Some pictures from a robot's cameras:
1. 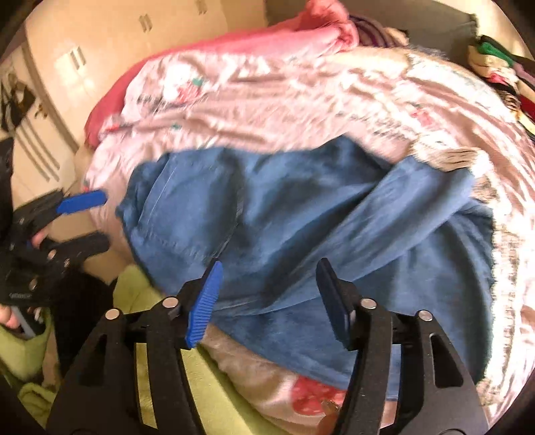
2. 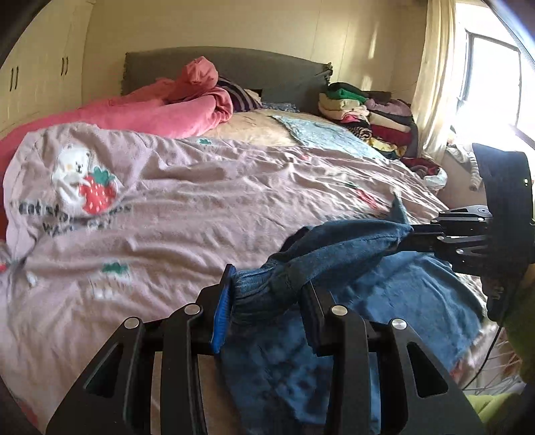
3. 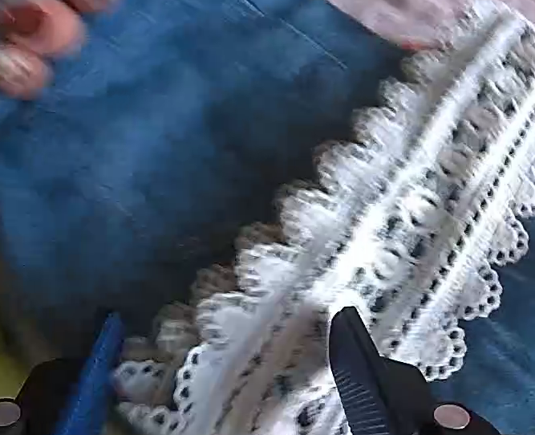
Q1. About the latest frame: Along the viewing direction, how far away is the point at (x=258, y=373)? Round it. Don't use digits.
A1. thirteen centimetres

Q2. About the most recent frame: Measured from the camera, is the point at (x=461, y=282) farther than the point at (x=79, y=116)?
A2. no

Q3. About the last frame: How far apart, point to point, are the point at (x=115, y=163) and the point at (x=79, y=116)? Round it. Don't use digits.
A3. three centimetres

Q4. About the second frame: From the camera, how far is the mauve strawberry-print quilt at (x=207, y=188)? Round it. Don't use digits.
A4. thirty-six centimetres

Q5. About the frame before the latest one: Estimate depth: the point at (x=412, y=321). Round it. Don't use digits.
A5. nineteen centimetres

